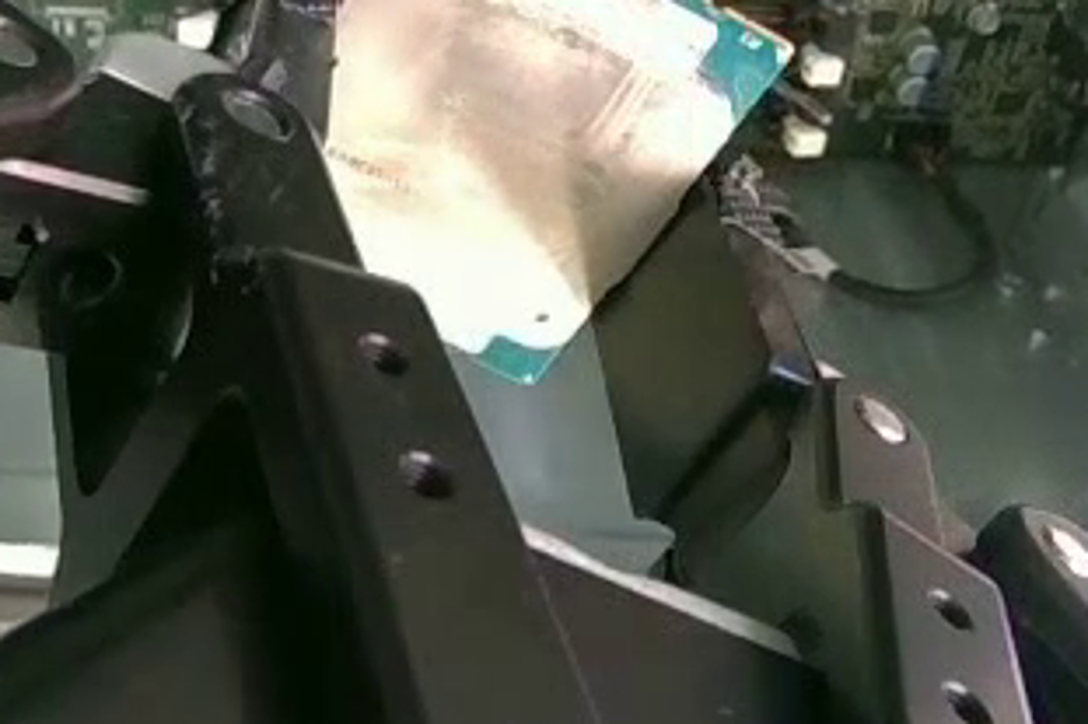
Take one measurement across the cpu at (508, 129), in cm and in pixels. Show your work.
Physical size ≈ 4.1 cm
Edges: (337, 30), (667, 221)
Apparent size = √((667 − 337)² + (221 − 30)²) = 381 px
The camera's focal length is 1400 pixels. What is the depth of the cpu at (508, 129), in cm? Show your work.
Depth = focal length × physical size ÷ apparent size = 1400 × 4.1 ÷ 381 = 15.1 cm
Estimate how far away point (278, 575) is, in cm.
7.6
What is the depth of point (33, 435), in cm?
25.8
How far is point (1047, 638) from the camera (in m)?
0.10
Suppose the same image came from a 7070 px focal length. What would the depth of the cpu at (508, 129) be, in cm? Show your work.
Depth = focal length × physical size ÷ apparent size = 7070 × 4.1 ÷ 381 = 76.1 cm
